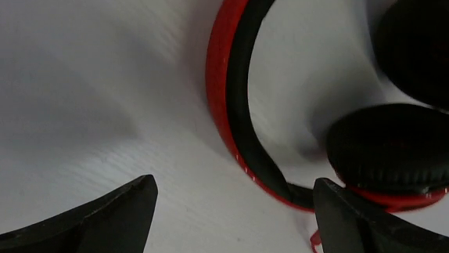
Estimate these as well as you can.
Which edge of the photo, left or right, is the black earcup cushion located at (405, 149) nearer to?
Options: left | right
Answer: right
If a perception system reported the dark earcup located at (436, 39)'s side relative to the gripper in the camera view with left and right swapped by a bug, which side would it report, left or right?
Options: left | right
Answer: left
